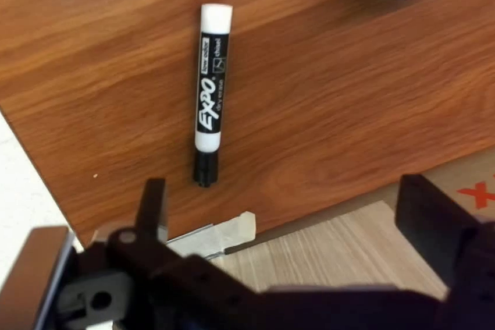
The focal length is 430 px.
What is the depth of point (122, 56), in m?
0.263
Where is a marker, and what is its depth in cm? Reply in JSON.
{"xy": [216, 14], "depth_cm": 24.7}
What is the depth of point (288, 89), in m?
0.283
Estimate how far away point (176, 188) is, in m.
0.303
